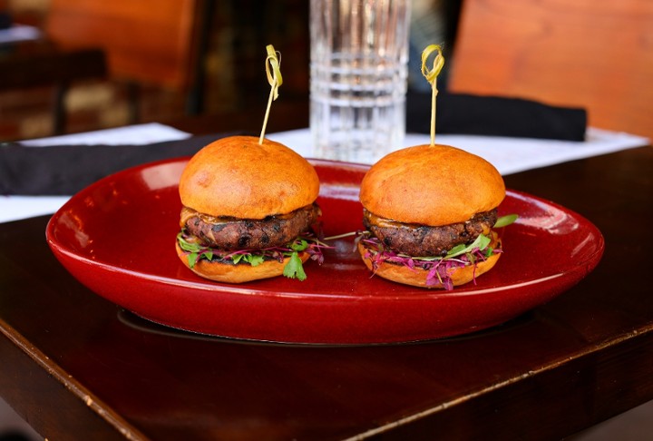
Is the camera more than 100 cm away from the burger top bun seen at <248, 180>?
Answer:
no
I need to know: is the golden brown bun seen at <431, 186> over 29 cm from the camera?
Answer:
yes
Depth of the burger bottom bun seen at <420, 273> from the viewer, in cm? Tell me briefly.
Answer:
I'd estimate 64.3 cm.
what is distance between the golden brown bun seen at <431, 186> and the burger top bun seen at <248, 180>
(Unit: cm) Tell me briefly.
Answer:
About 9.3 cm.
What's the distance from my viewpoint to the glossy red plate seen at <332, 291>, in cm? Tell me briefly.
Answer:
Somewhere near 65.2 cm.
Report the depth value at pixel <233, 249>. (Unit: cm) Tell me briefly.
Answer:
65.4 cm from the camera.
